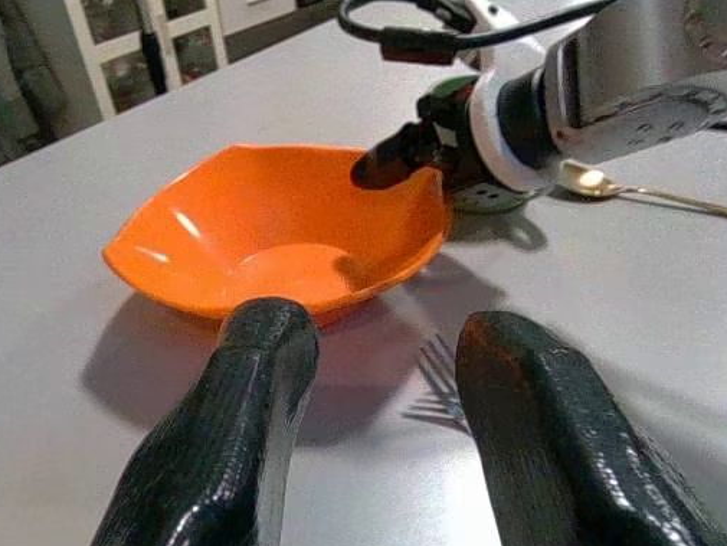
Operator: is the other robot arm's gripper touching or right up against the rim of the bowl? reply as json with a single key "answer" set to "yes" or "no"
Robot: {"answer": "yes"}
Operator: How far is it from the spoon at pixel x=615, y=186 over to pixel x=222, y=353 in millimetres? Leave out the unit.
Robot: 405
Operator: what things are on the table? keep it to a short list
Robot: orange bowl, fork, spoon, greenish object behind the gripper
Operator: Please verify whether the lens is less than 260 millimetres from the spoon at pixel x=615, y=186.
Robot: No.
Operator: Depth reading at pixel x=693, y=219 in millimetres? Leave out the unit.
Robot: 391
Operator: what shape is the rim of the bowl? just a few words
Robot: angular, with several corners
